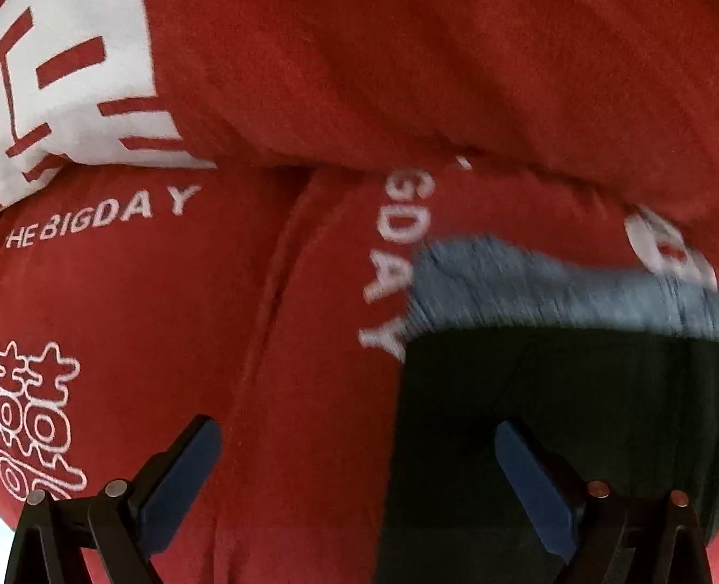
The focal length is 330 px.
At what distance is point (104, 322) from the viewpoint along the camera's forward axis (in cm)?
21.8

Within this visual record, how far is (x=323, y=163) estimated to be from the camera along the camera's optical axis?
21.6 centimetres

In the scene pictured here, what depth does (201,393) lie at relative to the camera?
209 mm

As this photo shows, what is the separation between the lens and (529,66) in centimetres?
12.3

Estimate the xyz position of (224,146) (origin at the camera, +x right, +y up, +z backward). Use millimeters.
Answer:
(-85, 94, -187)

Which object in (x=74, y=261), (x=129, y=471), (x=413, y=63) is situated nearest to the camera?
(x=413, y=63)

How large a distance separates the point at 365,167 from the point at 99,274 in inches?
9.51

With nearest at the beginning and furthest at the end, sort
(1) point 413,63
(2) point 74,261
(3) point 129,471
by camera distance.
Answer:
(1) point 413,63 → (3) point 129,471 → (2) point 74,261

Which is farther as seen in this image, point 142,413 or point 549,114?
point 142,413

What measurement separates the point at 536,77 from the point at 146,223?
0.987 feet

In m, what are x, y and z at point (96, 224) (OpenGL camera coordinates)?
(-0.249, 0.071, -0.243)

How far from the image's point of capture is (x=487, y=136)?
0.178m

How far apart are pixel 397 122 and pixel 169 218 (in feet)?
0.648

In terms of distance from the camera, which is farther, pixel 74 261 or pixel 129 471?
pixel 74 261

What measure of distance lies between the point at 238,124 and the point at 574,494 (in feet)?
0.748

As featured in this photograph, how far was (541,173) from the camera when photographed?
0.194 meters

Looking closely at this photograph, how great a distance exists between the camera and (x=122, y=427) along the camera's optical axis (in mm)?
194

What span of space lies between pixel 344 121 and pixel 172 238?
0.166 meters

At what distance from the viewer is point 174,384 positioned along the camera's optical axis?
8.25 inches

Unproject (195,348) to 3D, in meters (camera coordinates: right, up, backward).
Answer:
(-0.120, -0.040, -0.221)

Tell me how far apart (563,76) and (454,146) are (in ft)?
0.289

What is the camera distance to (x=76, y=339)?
0.691 ft

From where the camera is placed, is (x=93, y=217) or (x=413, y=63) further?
(x=93, y=217)
